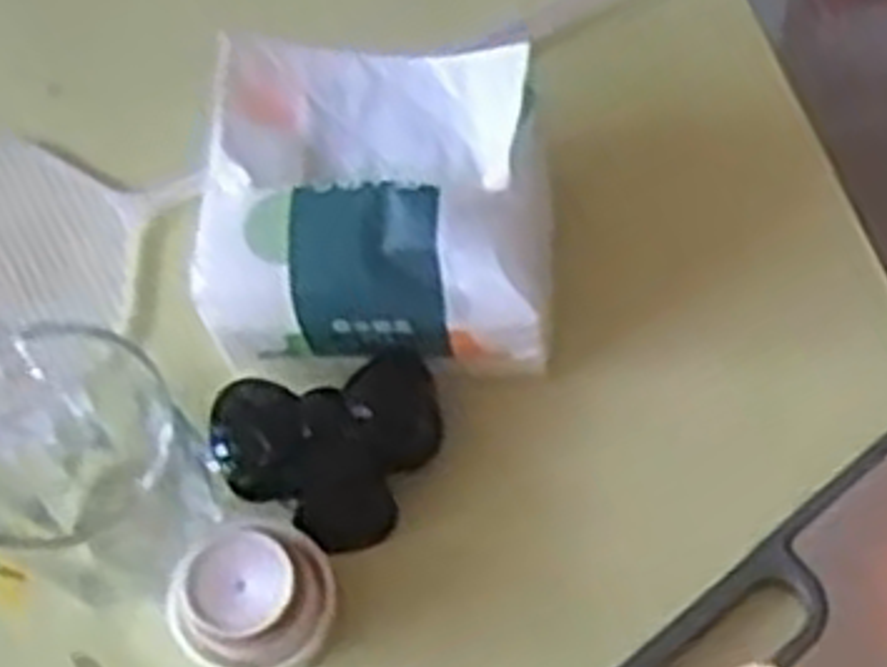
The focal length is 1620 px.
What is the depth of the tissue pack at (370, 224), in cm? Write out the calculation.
Opposite edges: (198, 206), (549, 204)
Real size ≈ 12.7 cm
Apparent size = sqrt((549 - 198)^2 + (206 - 204)^2) = 351 px
Distance from the camera = focal length * real size / apparent size = 1620 * 12.7 / 351 = 58.6 cm
